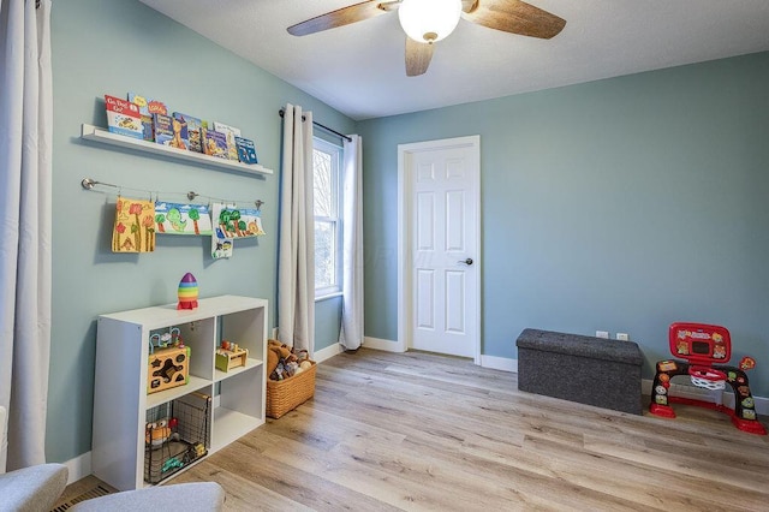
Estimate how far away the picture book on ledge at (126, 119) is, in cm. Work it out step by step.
Opposite edges: (105, 95), (142, 138)
Physical span ≈ 28.9 cm
Span in pixels = √((142 - 105)² + (138 - 95)²) = 57 px
Focal length ≈ 360 px
Distance = focal length × physical span / span in pixels = 360 × 28.9 / 57 = 182.5 cm
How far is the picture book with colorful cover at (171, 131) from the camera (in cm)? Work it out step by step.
Opposite edges: (153, 132), (188, 132)
Physical span ≈ 19.8 cm
Span in pixels = 188 - 153 = 35 px
Distance = focal length × physical span / span in pixels = 360 × 19.8 / 35 = 203.7 cm
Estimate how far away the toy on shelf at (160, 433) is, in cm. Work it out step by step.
Opposite edges: (145, 436), (179, 436)
Physical span ≈ 17.6 cm
Span in pixels = 179 - 145 = 34 px
Distance = focal length × physical span / span in pixels = 360 × 17.6 / 34 = 186.4 cm
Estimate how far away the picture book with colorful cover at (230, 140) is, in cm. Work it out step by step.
Opposite edges: (218, 122), (237, 160)
Physical span ≈ 28.2 cm
Span in pixels = √((237 - 218)² + (160 - 122)²) = 42 px
Distance = focal length × physical span / span in pixels = 360 × 28.2 / 42 = 241.7 cm
